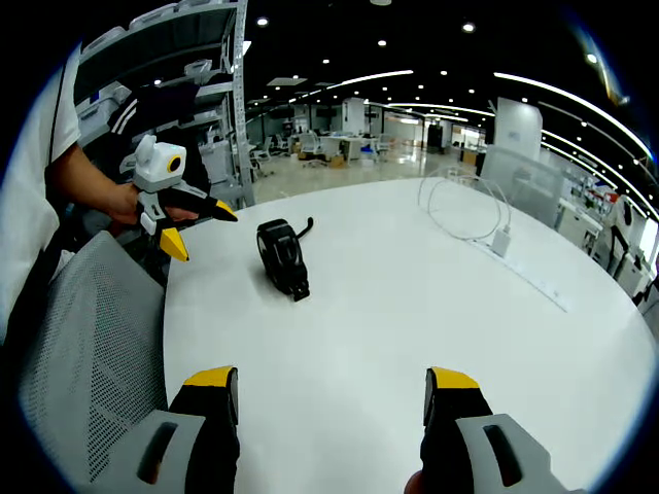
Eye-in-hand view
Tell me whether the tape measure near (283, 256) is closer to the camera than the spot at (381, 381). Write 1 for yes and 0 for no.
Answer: 0
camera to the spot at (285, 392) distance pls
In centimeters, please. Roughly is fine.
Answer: 18 cm
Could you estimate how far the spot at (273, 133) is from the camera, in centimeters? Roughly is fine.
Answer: 477 cm
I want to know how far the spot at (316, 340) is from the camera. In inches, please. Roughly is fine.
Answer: 9 in
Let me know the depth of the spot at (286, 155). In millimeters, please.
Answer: 4849 mm
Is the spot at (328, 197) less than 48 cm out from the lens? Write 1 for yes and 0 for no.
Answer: 0
